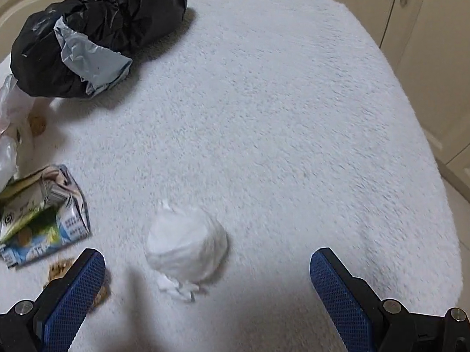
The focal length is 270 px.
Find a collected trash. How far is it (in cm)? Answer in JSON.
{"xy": [185, 246], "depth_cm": 10.9}
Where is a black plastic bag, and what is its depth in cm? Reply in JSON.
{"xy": [133, 1], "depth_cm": 15.0}
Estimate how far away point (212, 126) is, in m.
0.16
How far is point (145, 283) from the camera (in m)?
0.13
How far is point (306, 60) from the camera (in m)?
0.16
